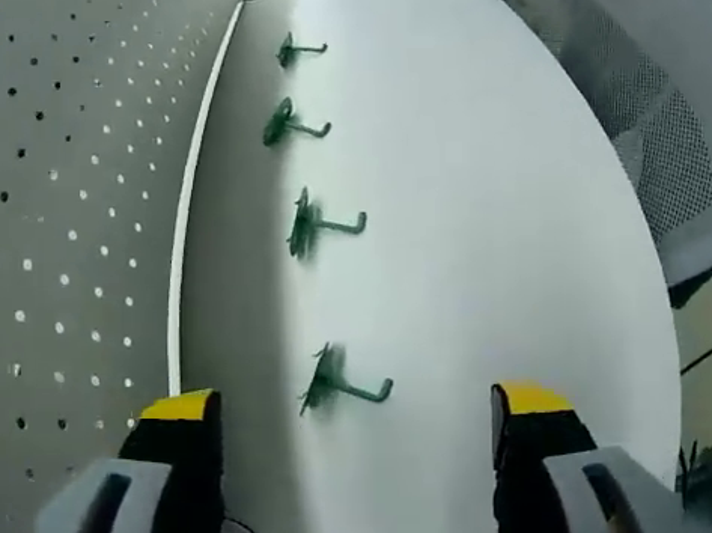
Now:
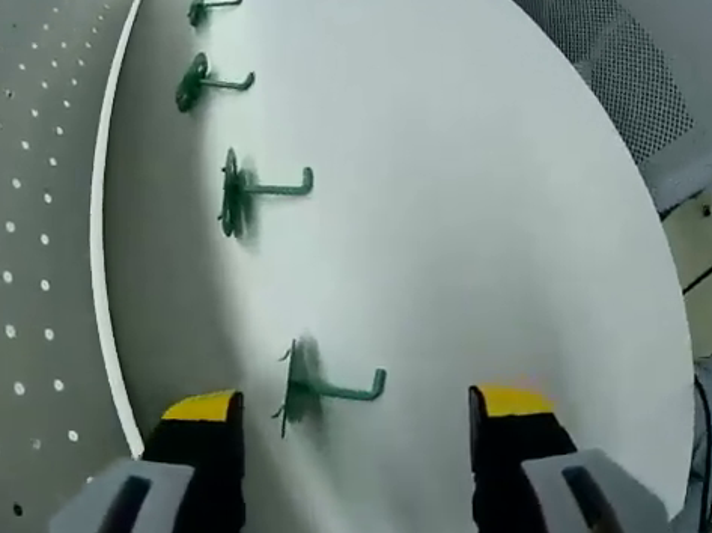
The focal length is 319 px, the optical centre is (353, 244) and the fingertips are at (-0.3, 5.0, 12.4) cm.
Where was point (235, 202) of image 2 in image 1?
[302, 231]
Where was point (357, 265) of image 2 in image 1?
[390, 295]
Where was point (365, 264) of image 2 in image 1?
[397, 294]
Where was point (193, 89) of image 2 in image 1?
[277, 129]
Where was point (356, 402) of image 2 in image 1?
[365, 401]
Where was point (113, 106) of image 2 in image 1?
[204, 126]
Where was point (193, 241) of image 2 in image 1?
[264, 255]
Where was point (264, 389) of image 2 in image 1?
[296, 377]
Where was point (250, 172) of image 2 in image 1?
[318, 208]
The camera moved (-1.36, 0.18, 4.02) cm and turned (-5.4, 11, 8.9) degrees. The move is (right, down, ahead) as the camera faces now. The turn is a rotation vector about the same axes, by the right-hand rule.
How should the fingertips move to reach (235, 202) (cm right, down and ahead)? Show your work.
Same point in image 1: (302, 231)
Lens distortion: too large to triangulate
Depth ≈ 15.2 cm
Right of the camera ≈ -5.9 cm
Down from the camera ≈ -2.1 cm
From the fingertips = (right, down, depth) - fingertips = (-5.9, -2.1, 15.2) - (-0.3, 5.0, 12.4) = (-5.6, -7.1, 2.8) cm
Between the fingers? no
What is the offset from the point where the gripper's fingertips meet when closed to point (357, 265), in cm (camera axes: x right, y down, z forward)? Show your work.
Same point in image 1: (390, 295)
Lens distortion: small
With the camera's turn undone = (390, 295) rotated by (5.4, -11, -8.9) degrees = (334, 263)
Disparity in x = 334 - 357 = -23 px
Pixels from centre = 334 - 353 = -19 px
Depth = (focal length × move right - pixels from centre × move ahead) / disparity = (319 × (-1.36) - (-19) × 4.02) / (-23) = (-433.84 - (-76.38)) / (-23) = -357.46 / (-23) = 15.5 cm
Right of the camera = (x - centre x) × depth / focal length = (357 - 353) × 15.5 / 319 = 0.2 cm
Down from the camera = (y - centre y) × depth / focal length = (265 - 244) × 15.5 / 319 = 1.0 cm
From the fingertips = (right, down, depth) - fingertips = (0.2, 1.0, 15.5) - (-0.3, 5.0, 12.4) = (0.5, -4.0, 3.1) cm
Between the fingers? no
